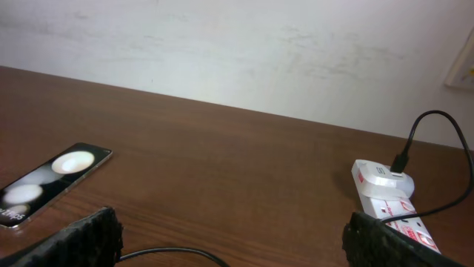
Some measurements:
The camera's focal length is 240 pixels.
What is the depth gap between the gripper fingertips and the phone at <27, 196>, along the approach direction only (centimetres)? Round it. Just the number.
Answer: 17
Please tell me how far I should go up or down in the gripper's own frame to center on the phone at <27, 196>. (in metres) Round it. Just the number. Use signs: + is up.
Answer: -0.13
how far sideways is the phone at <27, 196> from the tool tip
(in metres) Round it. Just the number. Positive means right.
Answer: -0.27
